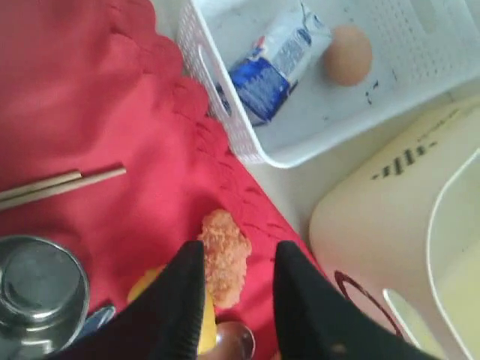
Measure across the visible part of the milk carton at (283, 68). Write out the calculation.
Actual span ≈ 4.3 cm
Edges: (256, 44), (298, 82)
Span in the image = √((298 - 256)² + (82 - 44)²) = 57 px
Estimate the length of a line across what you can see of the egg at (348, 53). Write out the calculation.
Actual span ≈ 5.4 cm
Edges: (348, 25), (348, 85)
Span in the image = 85 - 25 = 60 px
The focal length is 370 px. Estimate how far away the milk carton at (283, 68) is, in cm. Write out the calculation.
Depth = focal length × actual span / span in the image = 370 × 4.3 / 57 = 27.9 cm
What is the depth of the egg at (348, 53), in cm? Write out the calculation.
Depth = focal length × actual span / span in the image = 370 × 5.4 / 60 = 33.3 cm
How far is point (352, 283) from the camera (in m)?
0.274
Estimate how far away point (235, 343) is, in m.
0.285
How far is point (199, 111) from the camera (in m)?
0.287
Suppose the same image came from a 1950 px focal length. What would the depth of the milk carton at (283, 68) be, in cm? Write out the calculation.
Depth = focal length × actual span / span in the image = 1950 × 4.3 / 57 = 147.1 cm
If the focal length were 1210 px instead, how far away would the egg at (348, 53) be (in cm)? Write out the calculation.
Depth = focal length × actual span / span in the image = 1210 × 5.4 / 60 = 108.9 cm
